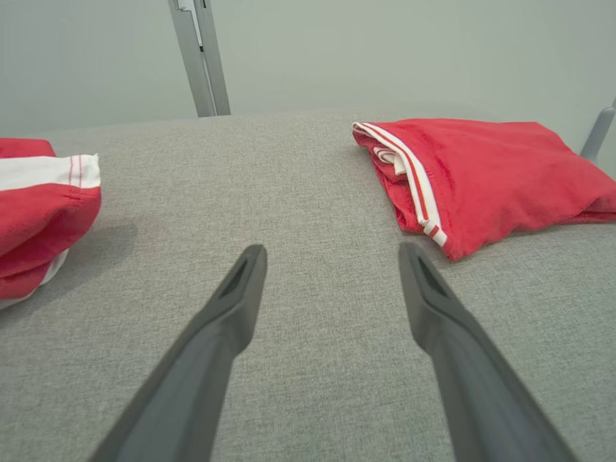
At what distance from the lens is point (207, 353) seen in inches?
2.86

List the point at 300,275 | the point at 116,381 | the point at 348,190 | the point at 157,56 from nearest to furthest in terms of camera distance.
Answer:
the point at 116,381 → the point at 300,275 → the point at 348,190 → the point at 157,56

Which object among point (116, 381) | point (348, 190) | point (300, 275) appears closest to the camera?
point (116, 381)

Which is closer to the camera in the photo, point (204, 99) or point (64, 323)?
point (64, 323)

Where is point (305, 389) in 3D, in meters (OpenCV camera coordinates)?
(-0.001, 0.080, 0.168)

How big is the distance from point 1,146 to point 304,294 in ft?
0.769

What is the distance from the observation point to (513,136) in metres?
0.310

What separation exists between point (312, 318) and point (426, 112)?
0.349 metres

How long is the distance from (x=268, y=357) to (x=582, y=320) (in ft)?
0.627

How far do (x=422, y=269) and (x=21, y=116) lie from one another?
89.7cm

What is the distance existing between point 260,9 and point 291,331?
63.6 cm

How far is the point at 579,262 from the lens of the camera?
9.00 inches

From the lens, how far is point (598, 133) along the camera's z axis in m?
0.890

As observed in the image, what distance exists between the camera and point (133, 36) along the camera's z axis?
622mm

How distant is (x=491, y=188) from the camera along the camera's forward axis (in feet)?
0.785

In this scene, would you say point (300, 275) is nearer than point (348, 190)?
Yes

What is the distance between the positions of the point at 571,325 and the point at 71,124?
885 millimetres

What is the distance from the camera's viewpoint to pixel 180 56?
0.655 m

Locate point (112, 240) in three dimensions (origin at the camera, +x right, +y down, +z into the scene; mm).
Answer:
(-142, 7, 242)

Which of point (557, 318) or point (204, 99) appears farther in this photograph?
point (204, 99)

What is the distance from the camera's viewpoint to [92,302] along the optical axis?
20.3cm

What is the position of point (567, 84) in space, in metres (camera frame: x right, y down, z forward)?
(0.629, -0.356, 0.761)

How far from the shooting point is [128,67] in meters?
0.654
